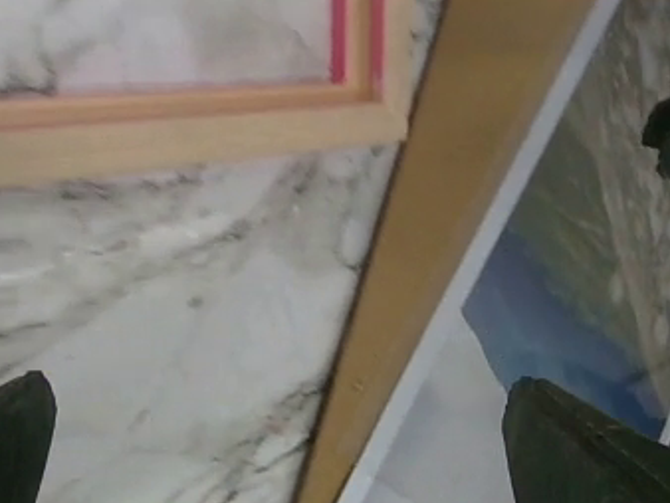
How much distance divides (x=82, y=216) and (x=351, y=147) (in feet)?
0.33

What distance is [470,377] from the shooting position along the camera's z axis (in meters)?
0.37

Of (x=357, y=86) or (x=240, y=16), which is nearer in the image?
(x=240, y=16)

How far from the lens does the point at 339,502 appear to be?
319mm

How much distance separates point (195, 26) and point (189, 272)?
77mm

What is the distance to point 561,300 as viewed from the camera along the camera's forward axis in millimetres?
416

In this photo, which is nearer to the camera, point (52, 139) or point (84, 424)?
point (52, 139)

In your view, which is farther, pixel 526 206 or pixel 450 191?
pixel 526 206

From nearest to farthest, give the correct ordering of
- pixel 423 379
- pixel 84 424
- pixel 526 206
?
pixel 84 424 < pixel 423 379 < pixel 526 206

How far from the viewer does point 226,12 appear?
0.25 meters

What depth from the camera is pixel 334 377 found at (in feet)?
1.01

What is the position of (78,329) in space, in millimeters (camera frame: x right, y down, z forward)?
(-77, 23, 229)

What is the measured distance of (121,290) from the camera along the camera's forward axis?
9.35 inches

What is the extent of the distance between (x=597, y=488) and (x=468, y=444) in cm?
28.4

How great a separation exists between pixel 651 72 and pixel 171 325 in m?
0.32

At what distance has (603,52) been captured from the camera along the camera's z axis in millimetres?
399

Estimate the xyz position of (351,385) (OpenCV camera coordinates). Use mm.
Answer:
(7, 54, 313)

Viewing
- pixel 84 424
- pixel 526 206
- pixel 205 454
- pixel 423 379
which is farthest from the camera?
pixel 526 206

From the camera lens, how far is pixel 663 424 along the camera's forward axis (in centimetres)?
54.4

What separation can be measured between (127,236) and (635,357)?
0.37 m

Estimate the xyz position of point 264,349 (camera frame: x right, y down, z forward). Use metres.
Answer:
(-0.026, 0.036, 0.284)

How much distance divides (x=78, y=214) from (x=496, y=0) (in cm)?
20.3

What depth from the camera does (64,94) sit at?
0.703 ft
